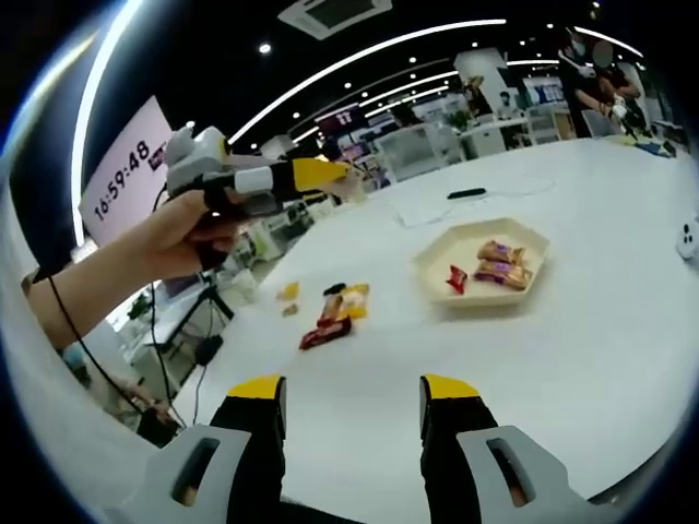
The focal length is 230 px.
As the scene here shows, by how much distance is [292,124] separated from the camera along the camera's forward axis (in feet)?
15.386

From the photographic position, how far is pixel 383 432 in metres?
0.185

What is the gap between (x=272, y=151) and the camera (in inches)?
190.97

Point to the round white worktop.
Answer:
[611, 361]

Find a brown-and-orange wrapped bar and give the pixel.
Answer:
(500, 252)

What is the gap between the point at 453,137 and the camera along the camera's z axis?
7.273 ft

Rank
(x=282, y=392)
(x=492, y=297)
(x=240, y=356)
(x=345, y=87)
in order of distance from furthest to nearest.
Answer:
(x=345, y=87)
(x=240, y=356)
(x=492, y=297)
(x=282, y=392)

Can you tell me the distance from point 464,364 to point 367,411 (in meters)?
0.114

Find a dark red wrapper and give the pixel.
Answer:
(323, 331)

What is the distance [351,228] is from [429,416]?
735 mm

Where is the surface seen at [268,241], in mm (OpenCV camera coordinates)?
(-1432, -485, 3681)

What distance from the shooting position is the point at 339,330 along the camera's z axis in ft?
1.105

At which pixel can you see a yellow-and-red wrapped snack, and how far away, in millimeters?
[347, 300], 393 millimeters

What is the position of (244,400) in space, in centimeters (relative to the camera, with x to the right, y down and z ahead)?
(-4.6, 5.4, 7.8)

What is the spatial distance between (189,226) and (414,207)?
24.14 inches

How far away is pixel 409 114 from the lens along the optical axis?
1640 millimetres

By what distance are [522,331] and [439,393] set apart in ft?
0.617

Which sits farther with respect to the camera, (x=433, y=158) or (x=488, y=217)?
(x=433, y=158)

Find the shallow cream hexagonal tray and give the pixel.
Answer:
[522, 287]

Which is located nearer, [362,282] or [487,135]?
[362,282]

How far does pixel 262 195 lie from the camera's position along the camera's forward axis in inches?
7.24

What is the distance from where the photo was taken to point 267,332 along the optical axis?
1.481 feet
